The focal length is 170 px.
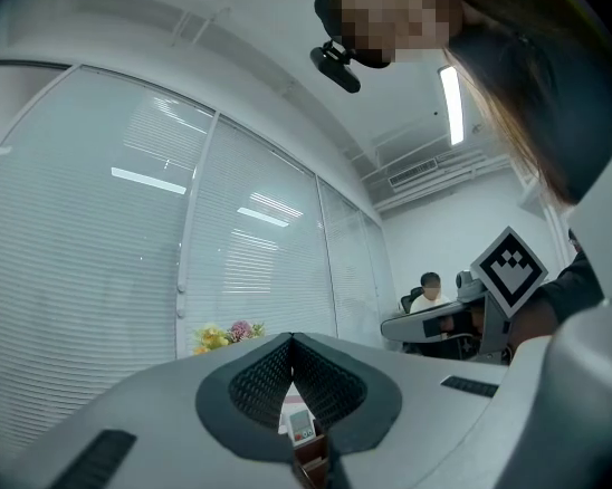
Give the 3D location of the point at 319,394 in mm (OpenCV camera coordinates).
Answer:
(9, 80, 72)

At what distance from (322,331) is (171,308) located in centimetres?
94.2

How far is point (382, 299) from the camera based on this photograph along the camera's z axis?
7.378 feet

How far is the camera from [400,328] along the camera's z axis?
0.515 feet

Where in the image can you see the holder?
(313, 454)

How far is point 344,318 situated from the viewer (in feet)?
4.46

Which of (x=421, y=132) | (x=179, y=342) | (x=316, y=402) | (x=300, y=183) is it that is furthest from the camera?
(x=421, y=132)

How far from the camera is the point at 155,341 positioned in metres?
0.41

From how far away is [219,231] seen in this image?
0.74 metres

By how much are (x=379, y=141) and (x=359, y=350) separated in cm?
323.4

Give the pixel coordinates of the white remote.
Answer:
(296,423)

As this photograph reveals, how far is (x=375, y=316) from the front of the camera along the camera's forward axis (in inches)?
75.50

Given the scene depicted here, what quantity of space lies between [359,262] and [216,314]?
5.336ft

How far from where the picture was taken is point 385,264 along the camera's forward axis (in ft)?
9.20

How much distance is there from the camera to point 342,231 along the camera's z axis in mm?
1779

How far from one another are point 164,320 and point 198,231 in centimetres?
39.8

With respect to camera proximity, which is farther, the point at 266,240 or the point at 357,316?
the point at 357,316

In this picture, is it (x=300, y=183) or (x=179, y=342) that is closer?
(x=179, y=342)

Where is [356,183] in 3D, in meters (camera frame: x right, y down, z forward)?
(0.873, -1.040, 2.779)
